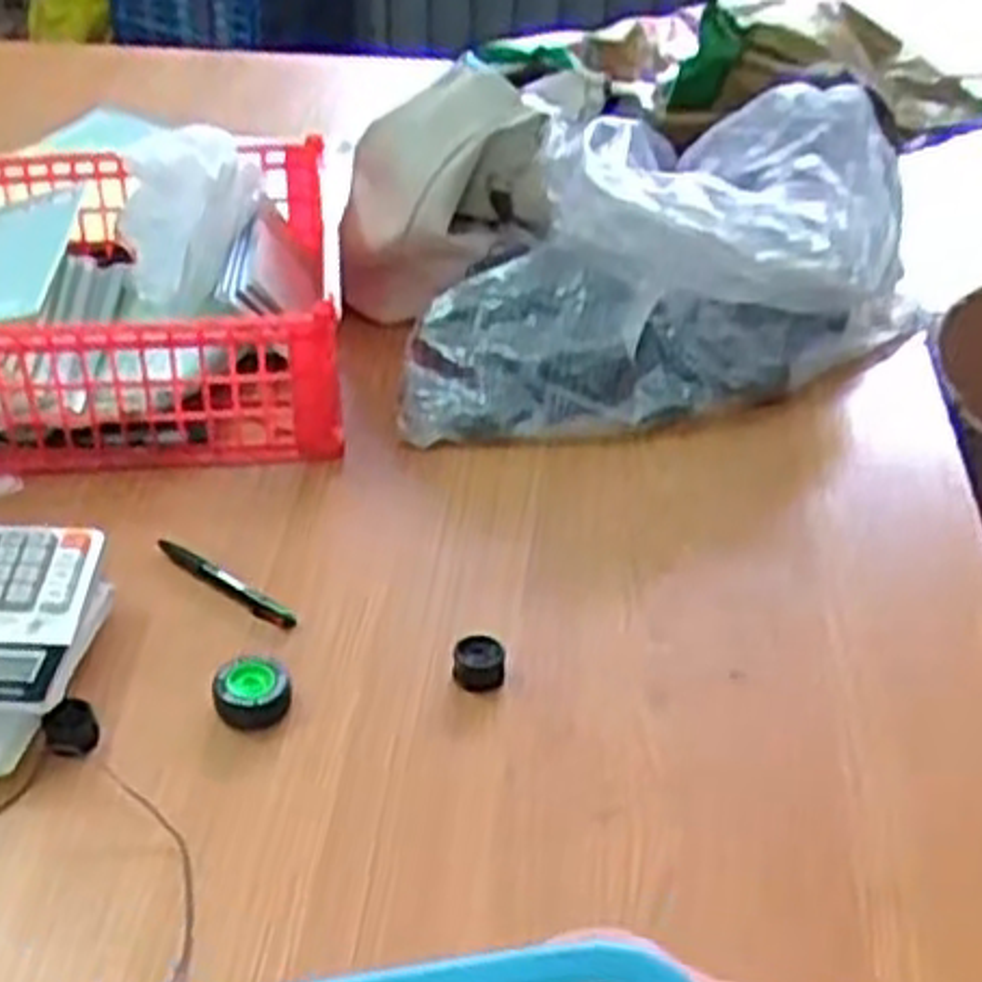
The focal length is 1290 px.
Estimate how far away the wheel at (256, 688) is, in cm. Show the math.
Opposite edges: (211, 693), (292, 693)
Actual size: about 5.4 cm
Size in the image = 292 - 211 = 81 px
Distance = focal length * actual size / size in the image = 1290 * 5.4 / 81 = 86.0 cm
